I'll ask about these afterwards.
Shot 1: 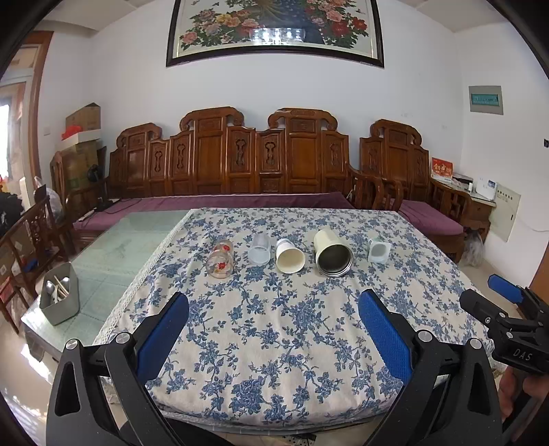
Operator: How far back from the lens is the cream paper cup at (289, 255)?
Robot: 0.518 metres
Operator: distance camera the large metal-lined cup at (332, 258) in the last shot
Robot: 0.526 metres
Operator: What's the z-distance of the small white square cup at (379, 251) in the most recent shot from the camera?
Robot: 0.553 metres
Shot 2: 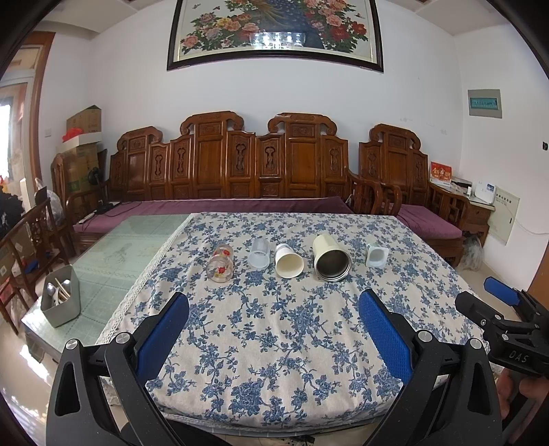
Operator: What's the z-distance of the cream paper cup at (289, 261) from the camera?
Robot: 0.525 metres
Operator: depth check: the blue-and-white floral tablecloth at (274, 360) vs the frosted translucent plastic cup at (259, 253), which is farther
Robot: The frosted translucent plastic cup
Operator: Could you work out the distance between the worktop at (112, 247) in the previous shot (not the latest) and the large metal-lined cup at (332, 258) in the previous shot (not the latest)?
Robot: 0.754 metres
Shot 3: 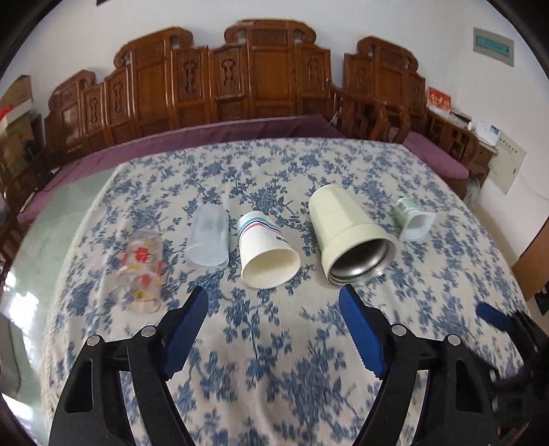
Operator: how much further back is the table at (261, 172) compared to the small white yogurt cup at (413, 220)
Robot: 0.153 metres
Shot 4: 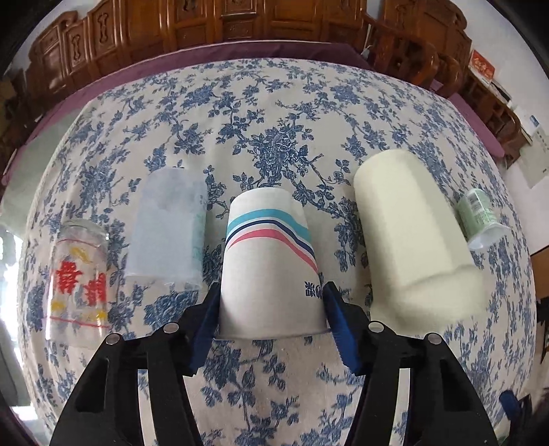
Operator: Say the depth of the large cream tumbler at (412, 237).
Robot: 0.109 metres
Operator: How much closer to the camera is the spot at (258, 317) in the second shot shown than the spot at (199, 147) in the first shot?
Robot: 1.077 metres
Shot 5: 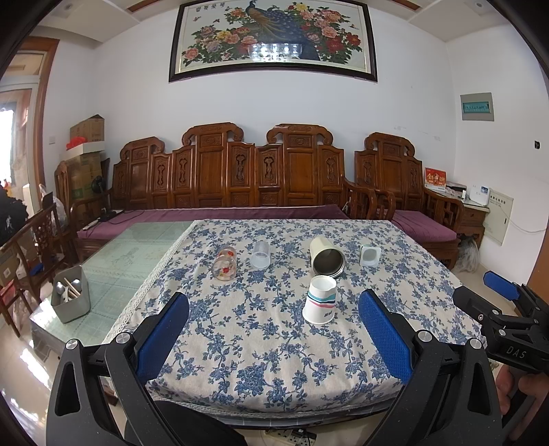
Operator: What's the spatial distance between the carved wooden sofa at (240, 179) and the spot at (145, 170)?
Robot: 0.908 metres
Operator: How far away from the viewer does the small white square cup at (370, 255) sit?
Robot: 0.612 metres
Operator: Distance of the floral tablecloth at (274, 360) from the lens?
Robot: 0.328 metres
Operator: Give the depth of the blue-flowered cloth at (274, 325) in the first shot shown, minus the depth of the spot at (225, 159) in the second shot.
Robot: -1.135 metres
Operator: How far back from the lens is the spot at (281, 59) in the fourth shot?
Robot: 0.322 metres
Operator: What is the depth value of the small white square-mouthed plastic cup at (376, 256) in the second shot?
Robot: 0.562 metres
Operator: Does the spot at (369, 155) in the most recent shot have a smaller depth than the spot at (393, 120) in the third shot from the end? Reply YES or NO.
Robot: NO
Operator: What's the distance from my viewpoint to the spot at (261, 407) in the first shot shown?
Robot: 0.228 metres
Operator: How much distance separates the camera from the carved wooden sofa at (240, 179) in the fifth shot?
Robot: 1.607 metres
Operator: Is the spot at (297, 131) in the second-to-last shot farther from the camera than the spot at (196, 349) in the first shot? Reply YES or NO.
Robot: NO
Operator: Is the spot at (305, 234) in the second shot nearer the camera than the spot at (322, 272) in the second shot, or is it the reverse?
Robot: The spot at (322, 272) in the second shot
